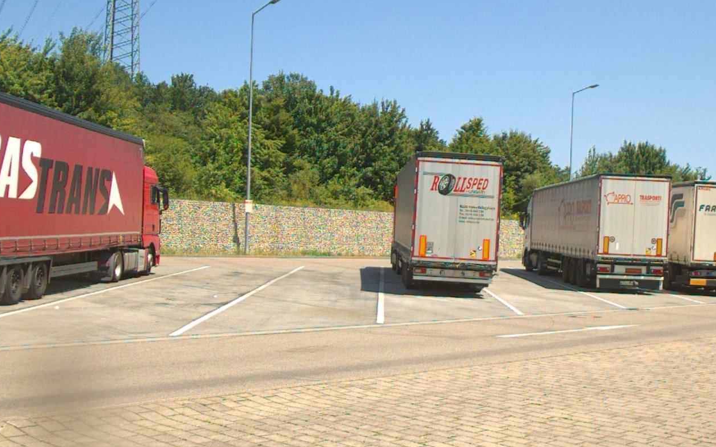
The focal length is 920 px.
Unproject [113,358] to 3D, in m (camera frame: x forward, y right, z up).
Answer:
(12.22, -3.22, -1.70)

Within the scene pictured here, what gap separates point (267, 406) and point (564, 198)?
3130 centimetres

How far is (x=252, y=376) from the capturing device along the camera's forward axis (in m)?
10.4

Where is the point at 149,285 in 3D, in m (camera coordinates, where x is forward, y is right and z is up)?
(25.85, -5.81, -1.64)

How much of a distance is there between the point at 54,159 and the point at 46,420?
1481 centimetres

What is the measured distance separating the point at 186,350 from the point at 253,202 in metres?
35.1

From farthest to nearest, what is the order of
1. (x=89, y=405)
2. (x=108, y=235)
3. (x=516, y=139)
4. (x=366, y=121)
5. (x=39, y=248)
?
(x=516, y=139) > (x=366, y=121) > (x=108, y=235) > (x=39, y=248) > (x=89, y=405)

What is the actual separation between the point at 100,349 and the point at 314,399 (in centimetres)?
610

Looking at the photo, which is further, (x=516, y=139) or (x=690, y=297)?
(x=516, y=139)

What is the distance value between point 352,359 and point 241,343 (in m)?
2.80

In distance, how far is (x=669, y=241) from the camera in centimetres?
3135

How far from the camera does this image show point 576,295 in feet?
96.0

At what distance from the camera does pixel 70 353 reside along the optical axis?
1293 cm

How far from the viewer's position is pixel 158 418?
726 centimetres

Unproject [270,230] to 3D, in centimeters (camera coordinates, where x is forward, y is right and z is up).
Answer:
(5013, -474, -38)

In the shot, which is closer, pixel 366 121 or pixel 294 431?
pixel 294 431

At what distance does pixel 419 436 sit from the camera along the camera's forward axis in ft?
22.4

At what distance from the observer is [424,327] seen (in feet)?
58.3

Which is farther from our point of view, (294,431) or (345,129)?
(345,129)

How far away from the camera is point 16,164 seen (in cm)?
1889

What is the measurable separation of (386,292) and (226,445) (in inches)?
816

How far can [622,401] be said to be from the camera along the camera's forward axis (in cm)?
859

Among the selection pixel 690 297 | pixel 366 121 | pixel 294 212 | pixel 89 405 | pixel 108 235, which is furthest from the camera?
pixel 366 121
